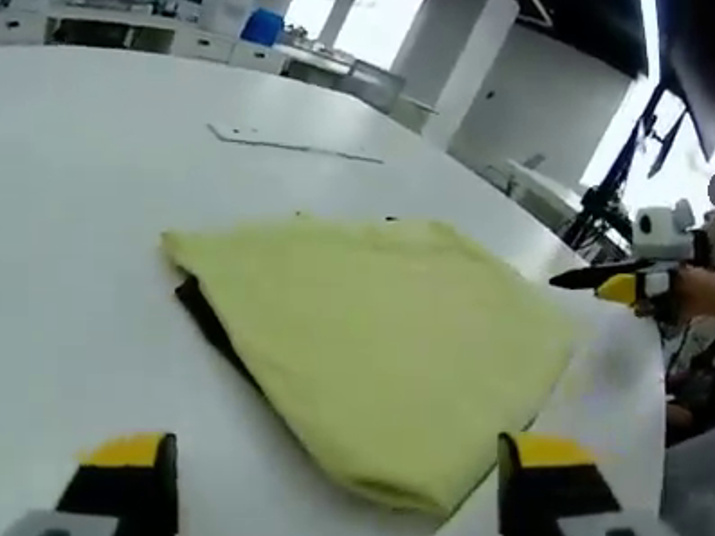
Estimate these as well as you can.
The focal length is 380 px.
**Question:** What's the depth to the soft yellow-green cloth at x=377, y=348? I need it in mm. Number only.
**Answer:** 217

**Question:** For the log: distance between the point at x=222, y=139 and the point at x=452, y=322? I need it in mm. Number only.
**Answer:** 318

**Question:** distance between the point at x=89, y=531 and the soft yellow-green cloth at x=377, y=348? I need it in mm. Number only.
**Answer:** 181

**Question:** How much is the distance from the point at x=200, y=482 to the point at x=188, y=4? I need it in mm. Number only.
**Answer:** 6507

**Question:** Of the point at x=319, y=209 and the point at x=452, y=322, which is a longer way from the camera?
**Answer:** point at x=319, y=209

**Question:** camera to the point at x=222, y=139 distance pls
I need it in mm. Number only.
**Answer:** 399

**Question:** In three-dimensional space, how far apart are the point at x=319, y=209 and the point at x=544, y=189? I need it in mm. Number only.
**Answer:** 2214

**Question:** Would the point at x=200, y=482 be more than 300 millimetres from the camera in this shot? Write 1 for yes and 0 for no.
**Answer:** 0

